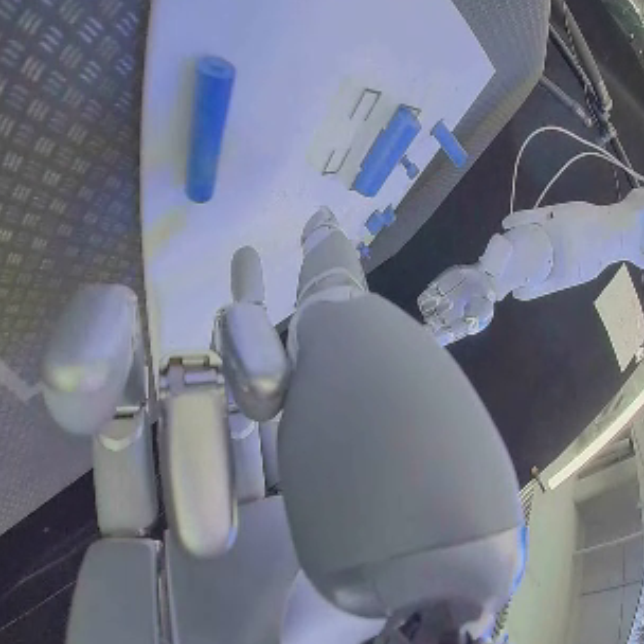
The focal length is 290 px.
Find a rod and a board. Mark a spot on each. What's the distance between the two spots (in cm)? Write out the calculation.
Rod: pixel (212, 128), depth: about 9.1 cm
Board: pixel (289, 7), depth: about 8.7 cm
Difference in the image plane: about 5.2 cm
Depth difference = 9.1 - 8.7 = 0.4 cm
Straight-line distance = sqrt(difference in the image plane^2 + depth difference^2) = sqrt(5.2^2 + 0.4^2) = 5.2 cm
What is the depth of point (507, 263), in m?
0.354
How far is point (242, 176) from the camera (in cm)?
14.8
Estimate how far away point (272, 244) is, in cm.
23.2
